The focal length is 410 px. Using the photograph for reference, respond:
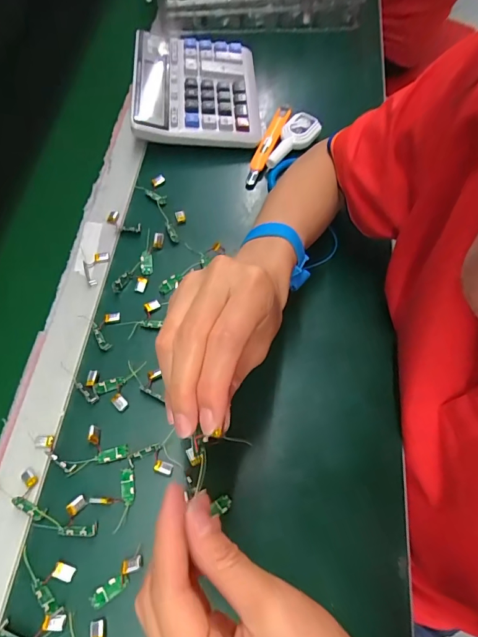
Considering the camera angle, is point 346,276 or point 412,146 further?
point 346,276

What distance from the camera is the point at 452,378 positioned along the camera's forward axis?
0.315m

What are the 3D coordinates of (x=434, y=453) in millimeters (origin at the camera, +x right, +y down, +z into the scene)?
(163, 113, 337)

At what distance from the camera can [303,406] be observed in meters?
0.370

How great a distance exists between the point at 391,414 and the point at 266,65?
0.545 metres

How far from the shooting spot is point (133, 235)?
443 mm

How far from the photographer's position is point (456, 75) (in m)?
0.282

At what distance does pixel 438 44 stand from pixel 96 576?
1.230 m

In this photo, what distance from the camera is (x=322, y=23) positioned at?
0.635 meters

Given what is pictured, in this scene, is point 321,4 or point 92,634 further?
point 321,4

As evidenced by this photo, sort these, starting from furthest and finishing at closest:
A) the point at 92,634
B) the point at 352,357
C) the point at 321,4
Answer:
1. the point at 321,4
2. the point at 352,357
3. the point at 92,634

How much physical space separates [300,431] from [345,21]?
61.6cm

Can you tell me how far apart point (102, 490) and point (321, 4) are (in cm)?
69.7

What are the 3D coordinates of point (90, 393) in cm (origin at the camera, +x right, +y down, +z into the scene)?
(-13.3, 6.8, 35.5)

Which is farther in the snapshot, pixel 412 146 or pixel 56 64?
pixel 56 64

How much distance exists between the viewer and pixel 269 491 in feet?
1.108

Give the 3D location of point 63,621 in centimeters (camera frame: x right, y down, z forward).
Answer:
(-12.7, 22.0, 27.7)

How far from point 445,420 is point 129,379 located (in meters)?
0.271

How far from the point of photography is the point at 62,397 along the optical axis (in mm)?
359

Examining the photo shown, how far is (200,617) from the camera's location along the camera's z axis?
0.152 m

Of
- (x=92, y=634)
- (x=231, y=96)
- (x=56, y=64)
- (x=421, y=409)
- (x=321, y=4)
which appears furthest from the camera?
(x=56, y=64)

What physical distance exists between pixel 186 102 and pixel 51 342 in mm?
328

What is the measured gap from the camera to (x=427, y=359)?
1.105 ft
